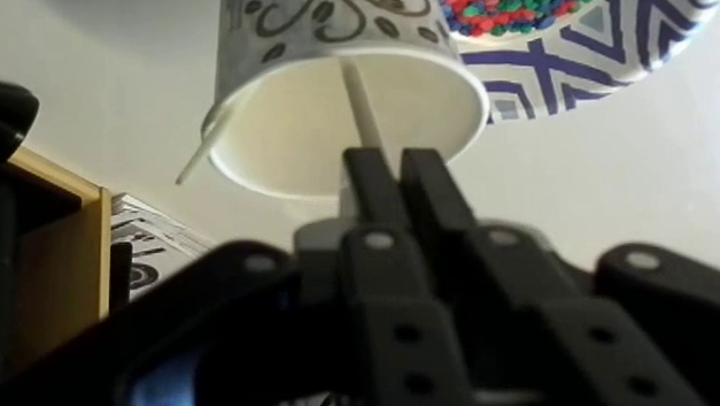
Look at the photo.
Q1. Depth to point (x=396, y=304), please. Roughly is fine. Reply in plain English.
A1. 0.11 m from the camera.

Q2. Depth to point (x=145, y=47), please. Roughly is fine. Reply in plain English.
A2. 0.37 m from the camera.

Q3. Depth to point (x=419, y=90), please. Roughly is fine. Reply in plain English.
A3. 0.27 m from the camera.

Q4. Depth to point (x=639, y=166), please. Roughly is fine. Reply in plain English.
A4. 0.55 m from the camera.

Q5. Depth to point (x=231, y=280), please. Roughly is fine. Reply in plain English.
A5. 0.11 m from the camera.

